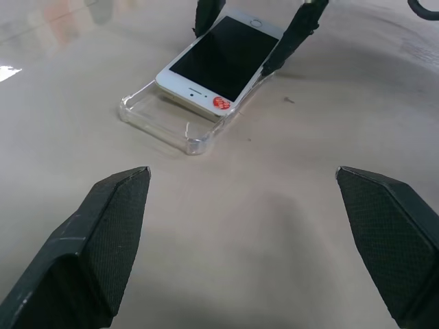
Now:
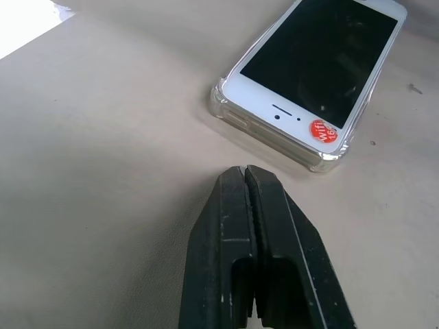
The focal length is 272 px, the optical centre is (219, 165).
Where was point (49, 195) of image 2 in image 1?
out of view
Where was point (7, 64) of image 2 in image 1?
out of view
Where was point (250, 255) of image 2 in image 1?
on the gripper
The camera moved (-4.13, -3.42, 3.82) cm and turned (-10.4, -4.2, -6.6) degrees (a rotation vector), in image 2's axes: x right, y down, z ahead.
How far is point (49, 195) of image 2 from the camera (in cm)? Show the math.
Same point in image 1: out of view, so can't triangulate
Depth: about 9.6 cm
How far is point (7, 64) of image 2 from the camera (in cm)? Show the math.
Same point in image 1: out of view, so can't triangulate
Depth: about 12.3 cm
